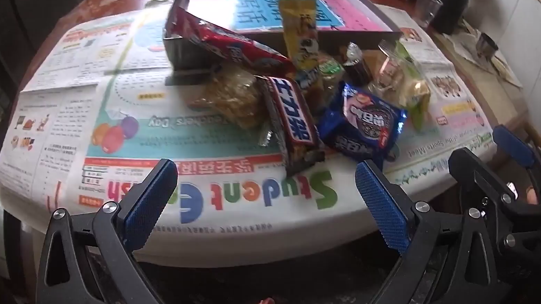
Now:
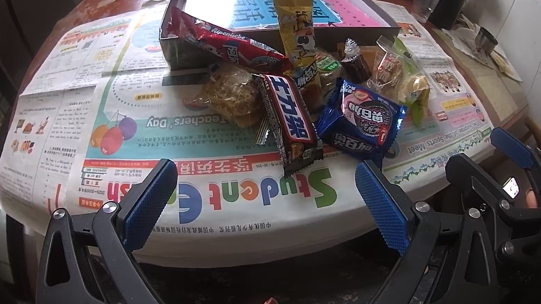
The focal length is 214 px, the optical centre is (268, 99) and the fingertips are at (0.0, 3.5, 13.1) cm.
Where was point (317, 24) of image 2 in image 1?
[320, 27]
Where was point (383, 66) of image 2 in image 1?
[385, 70]
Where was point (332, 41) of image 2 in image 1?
[335, 45]
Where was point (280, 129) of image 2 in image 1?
[282, 131]
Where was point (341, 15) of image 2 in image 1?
[344, 19]
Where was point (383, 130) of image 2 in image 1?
[384, 133]
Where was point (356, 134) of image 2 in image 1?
[357, 137]
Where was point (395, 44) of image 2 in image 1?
[397, 48]
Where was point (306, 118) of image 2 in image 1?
[309, 120]
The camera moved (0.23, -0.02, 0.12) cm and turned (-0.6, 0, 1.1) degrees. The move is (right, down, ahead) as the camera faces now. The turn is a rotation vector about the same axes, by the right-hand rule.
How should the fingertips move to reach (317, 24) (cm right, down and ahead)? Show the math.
Same point in image 1: (320, 27)
Lens distortion: small
Without the rotation = (320, 27) rotated by (0.6, 0, -1.1) degrees = (319, 24)
Disparity in x = 319 - 317 = 2 px, too small to triangulate
Depth ~ 27.7 cm
Right of the camera ~ 6.7 cm
Down from the camera ~ -10.4 cm
From the fingertips = (right, down, depth) - fingertips = (6.7, -10.4, 27.7) - (0.0, 3.5, 13.1) = (6.7, -13.9, 14.6) cm
Between the fingers? no
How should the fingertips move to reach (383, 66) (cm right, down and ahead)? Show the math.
Same point in image 1: (385, 70)
Lens distortion: too large to triangulate
Depth ~ 18.5 cm
Right of the camera ~ 11.2 cm
Down from the camera ~ -3.2 cm
From the fingertips = (right, down, depth) - fingertips = (11.2, -3.2, 18.5) - (0.0, 3.5, 13.1) = (11.2, -6.7, 5.4) cm
Between the fingers? no
